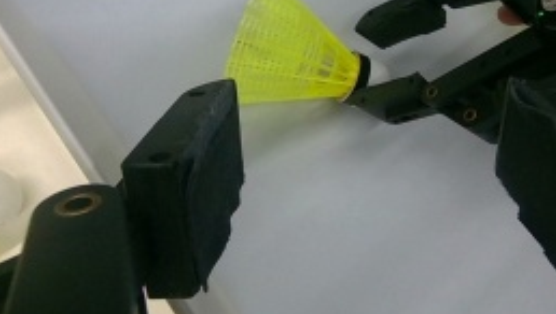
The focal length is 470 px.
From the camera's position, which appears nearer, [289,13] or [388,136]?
[289,13]

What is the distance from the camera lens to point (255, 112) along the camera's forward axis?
0.800 feet

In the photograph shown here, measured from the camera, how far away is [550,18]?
143 millimetres

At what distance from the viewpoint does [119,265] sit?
0.210ft

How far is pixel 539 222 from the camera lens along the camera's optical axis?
0.281 ft

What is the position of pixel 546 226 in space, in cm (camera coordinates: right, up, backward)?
(5.1, -1.3, -8.4)

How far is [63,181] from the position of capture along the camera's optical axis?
0.227m

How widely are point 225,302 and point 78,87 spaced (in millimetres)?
126

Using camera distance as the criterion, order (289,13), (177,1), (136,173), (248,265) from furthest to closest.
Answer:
1. (177,1)
2. (248,265)
3. (289,13)
4. (136,173)

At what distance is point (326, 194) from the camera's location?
0.236 m

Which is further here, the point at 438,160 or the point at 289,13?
the point at 438,160

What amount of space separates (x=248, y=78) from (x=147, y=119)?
0.064m

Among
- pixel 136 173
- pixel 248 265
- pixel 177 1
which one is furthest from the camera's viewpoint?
pixel 177 1

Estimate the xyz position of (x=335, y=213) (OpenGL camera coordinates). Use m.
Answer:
(0.029, -0.028, -0.234)

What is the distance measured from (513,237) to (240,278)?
14.2 centimetres

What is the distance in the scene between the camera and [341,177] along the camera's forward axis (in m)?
0.239

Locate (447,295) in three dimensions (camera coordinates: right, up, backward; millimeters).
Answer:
(84, -69, -228)

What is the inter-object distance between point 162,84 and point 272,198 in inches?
3.17

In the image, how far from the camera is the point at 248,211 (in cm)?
23.3

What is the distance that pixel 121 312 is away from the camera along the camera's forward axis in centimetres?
5.7

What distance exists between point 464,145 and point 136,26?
0.186 metres

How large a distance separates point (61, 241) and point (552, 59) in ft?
0.504

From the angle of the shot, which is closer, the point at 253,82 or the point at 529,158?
the point at 529,158
